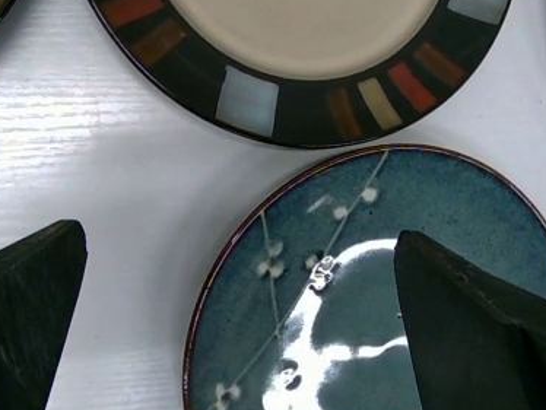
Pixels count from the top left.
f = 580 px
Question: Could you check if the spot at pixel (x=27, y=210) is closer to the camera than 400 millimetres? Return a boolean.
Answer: True

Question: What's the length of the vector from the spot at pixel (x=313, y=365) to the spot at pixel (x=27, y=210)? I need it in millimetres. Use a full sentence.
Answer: distance from the spot at pixel (x=313, y=365) to the spot at pixel (x=27, y=210) is roughly 156 millimetres

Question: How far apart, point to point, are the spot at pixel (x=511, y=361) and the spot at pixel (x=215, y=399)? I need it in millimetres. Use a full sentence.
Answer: The distance separating the spot at pixel (x=511, y=361) and the spot at pixel (x=215, y=399) is roughly 209 millimetres.

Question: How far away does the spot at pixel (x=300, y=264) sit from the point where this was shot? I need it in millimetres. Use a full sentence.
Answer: The spot at pixel (x=300, y=264) sits 281 millimetres from the camera.

